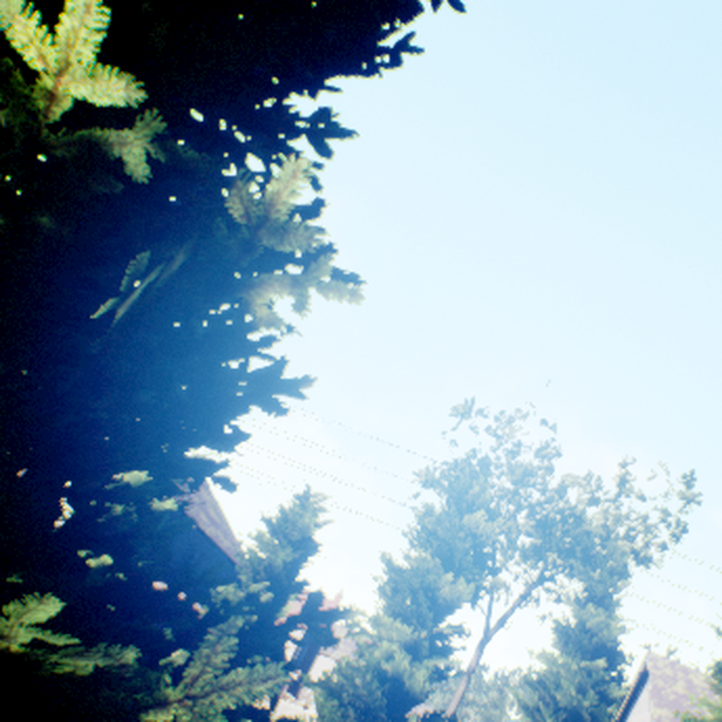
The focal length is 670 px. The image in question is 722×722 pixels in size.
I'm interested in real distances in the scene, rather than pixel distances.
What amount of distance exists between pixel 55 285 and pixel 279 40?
160cm

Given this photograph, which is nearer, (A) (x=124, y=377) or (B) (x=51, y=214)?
(B) (x=51, y=214)

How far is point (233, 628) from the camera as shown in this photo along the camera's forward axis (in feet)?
70.3

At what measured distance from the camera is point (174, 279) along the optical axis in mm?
2904

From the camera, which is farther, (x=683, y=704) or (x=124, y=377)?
(x=683, y=704)

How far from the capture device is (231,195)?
9.14 feet

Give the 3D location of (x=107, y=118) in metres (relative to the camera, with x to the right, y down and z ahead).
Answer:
(-1.17, -1.14, 3.68)

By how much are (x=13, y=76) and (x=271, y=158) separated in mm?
1466

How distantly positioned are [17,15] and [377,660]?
20.3 meters

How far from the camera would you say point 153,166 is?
3526 millimetres

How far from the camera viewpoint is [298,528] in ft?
76.5

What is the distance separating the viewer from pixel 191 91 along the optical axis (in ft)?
12.6

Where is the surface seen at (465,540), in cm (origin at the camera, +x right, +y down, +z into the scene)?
(362, 622, 2206)

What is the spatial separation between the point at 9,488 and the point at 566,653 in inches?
783

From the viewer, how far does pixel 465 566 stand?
21624mm

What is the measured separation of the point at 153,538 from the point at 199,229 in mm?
1667

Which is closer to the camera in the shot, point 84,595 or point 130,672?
point 130,672

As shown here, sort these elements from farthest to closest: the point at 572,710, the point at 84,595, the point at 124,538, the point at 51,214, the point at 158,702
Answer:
the point at 572,710
the point at 124,538
the point at 84,595
the point at 51,214
the point at 158,702

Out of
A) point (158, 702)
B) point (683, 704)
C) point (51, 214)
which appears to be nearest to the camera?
point (158, 702)

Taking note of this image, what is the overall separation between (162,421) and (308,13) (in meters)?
2.74

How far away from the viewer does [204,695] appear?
7.39 ft

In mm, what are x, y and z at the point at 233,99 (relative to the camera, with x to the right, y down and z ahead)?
(-621, -1343, 3881)

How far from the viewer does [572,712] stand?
1891 cm
